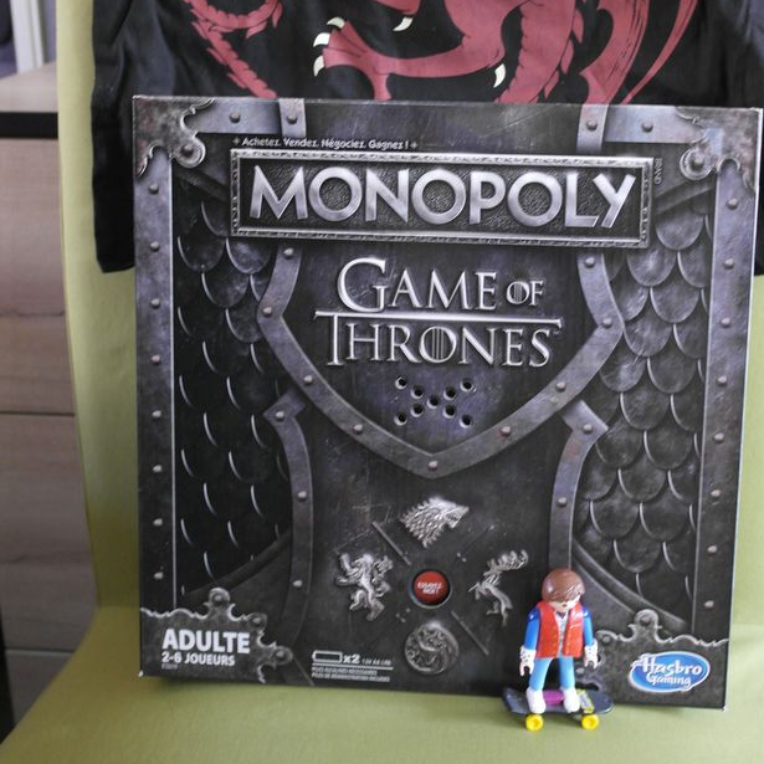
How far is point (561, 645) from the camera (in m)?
0.524
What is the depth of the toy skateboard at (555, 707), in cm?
54.1
